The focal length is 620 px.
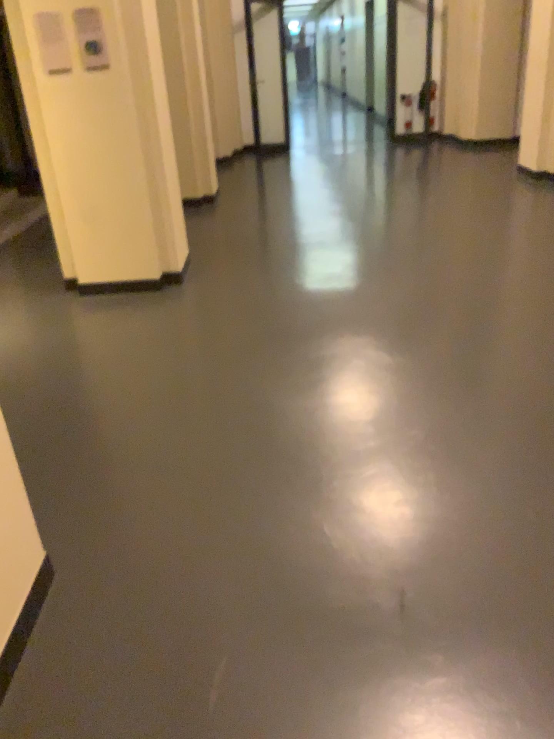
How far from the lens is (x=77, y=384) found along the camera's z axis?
10.1 feet

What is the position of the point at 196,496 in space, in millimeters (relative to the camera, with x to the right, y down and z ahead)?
(-286, 485, 2236)

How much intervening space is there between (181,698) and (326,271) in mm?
3342

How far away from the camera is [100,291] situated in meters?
4.36

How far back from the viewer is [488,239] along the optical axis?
4.79 m

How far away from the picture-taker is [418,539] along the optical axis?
1957mm

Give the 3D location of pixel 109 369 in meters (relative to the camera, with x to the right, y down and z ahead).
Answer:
(-0.86, 0.04, 3.22)

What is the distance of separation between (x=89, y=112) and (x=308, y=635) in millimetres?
3317

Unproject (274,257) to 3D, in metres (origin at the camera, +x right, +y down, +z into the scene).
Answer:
(-0.01, -0.81, 4.80)

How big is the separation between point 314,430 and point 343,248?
8.54ft

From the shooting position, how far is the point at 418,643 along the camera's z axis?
63.5 inches

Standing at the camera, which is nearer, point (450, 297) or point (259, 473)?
point (259, 473)

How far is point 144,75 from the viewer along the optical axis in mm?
3838

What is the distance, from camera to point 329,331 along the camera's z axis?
349 centimetres

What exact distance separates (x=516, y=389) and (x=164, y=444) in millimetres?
1554

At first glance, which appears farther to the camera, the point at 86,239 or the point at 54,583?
the point at 86,239

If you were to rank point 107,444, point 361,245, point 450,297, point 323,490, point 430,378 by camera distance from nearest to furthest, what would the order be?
1. point 323,490
2. point 107,444
3. point 430,378
4. point 450,297
5. point 361,245

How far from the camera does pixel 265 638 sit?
5.45ft

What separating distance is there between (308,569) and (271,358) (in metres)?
1.51

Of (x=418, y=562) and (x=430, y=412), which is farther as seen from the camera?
(x=430, y=412)

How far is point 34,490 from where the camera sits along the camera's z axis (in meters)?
2.33

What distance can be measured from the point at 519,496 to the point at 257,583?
946 millimetres

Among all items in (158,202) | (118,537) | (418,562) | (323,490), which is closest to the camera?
(418,562)
